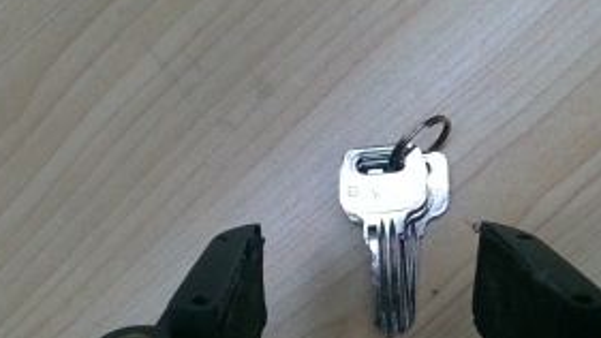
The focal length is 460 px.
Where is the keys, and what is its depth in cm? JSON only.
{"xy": [392, 217], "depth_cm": 12.9}
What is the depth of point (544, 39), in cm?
13.2
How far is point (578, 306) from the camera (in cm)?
6.9
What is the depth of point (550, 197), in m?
0.129
